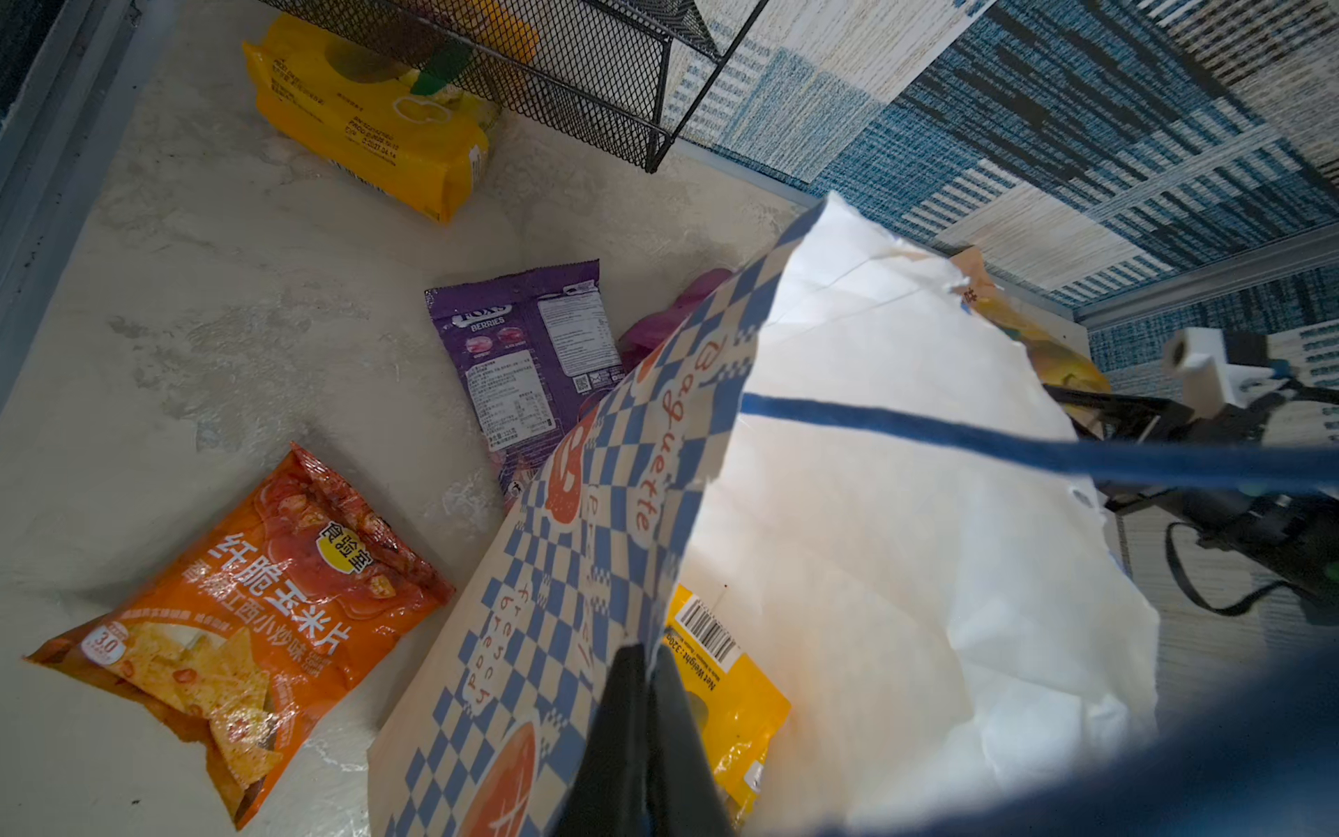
Q1. Now determine: the orange packet at (262, 626) or the plump purple packet at (523, 326), which is farther from the camera?
A1. The plump purple packet

Q2. To grasp the yellow packet at (332, 91), what opening width is needed, in centimeters?
A2. Approx. 7.8cm

Q3. What distance separates the yellow packet at (332, 91) from the camera, in centimeters?
A3. Approx. 29.9cm

